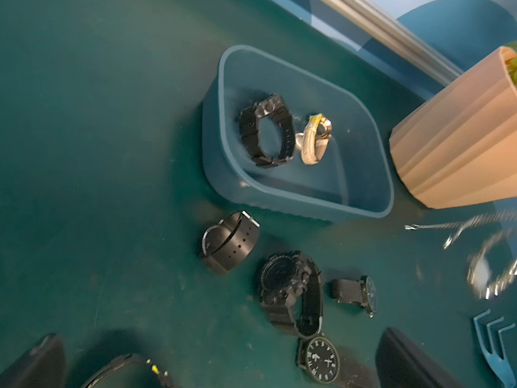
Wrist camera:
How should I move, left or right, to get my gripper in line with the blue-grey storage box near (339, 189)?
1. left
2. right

2

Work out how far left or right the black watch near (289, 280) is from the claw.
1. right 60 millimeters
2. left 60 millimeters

1

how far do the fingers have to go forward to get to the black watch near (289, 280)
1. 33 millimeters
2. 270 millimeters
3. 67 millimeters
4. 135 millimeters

4

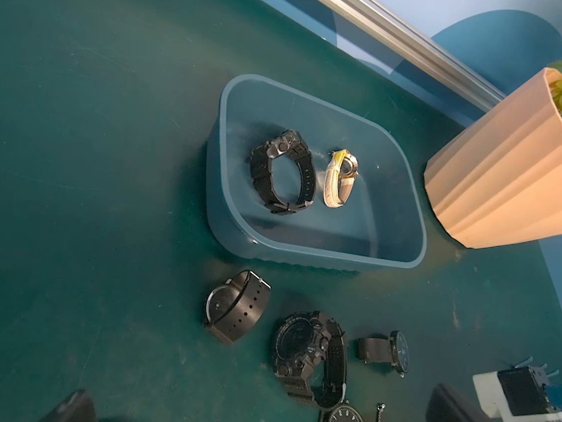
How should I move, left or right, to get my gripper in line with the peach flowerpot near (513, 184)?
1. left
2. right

2

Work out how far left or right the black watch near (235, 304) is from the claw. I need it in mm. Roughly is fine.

left 19 millimeters

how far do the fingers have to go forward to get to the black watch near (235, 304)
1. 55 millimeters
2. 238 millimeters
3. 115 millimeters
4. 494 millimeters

3

